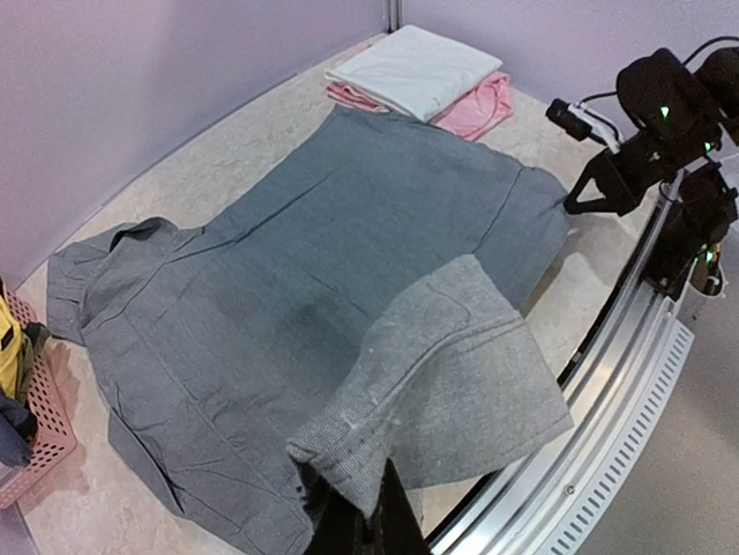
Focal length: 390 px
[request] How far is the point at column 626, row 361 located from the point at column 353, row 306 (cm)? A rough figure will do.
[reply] about 34 cm
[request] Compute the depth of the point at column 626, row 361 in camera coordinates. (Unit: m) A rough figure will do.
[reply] about 0.40 m
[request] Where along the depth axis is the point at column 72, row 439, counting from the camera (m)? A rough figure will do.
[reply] about 0.37 m
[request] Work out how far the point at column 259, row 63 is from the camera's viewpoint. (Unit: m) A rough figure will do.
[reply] about 0.68 m
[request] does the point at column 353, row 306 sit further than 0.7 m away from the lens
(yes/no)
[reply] no
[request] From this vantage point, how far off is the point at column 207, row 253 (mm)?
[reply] about 518 mm
